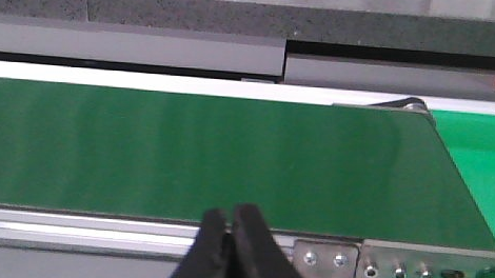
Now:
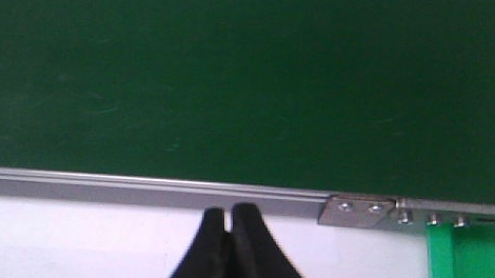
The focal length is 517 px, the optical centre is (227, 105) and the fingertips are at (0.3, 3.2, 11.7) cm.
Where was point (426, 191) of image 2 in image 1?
[385, 236]
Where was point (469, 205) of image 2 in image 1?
[429, 247]
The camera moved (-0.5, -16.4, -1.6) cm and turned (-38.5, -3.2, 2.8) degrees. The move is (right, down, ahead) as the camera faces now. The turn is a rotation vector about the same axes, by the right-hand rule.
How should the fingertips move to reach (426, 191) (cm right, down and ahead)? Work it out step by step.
In image 1: (385, 236)
Lens distortion: small
Corrected for the turn = (385, 236) rotated by (38.5, 3.2, -2.8) degrees = (428, -139)
Parallax in y = -139 - 191 = -330 px
Pixels from centre = -139 - 105 = -244 px
Depth = (focal length * move down - pixels from centre * move ahead) / parallax = (517 * (-16.4) - (-244) * (-1.6)) / (-330) = (-8478.8 - 390.4) / (-330) = -8869.2 / (-330) = 26.9 cm
Right of the camera = (x - centre x) * depth / focal length = (426 - 227) * 26.9 / 517 = 10.4 cm
Down from the camera = (y - centre y) * depth / focal length = (191 - 105) * 26.9 / 517 = 4.5 cm
From the fingertips = (right, down, depth) - fingertips = (10.4, 4.5, 26.9) - (0.3, 3.2, 11.7) = (10.1, 1.3, 15.2) cm
Between the fingers? no
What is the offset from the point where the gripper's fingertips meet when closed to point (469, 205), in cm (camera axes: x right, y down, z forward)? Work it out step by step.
In image 1: (429, 247)
Lens distortion: small
Corrected for the turn = (429, 247) rotated by (38.5, 3.2, -2.8) degrees = (474, -129)
Parallax in y = -129 - 205 = -334 px
Pixels from centre = -129 - 105 = -234 px
Depth = (focal length * move down - pixels from centre * move ahead) / parallax = (517 * (-16.4) - (-234) * (-1.6)) / (-334) = (-8478.8 - 374.4) / (-334) = -8853.2 / (-334) = 26.5 cm
Right of the camera = (x - centre x) * depth / focal length = (469 - 227) * 26.5 / 517 = 12.4 cm
Down from the camera = (y - centre y) * depth / focal length = (205 - 105) * 26.5 / 517 = 5.1 cm
From the fingertips = (right, down, depth) - fingertips = (12.4, 5.1, 26.5) - (0.3, 3.2, 11.7) = (12.1, 1.9, 14.8) cm
Between the fingers? no
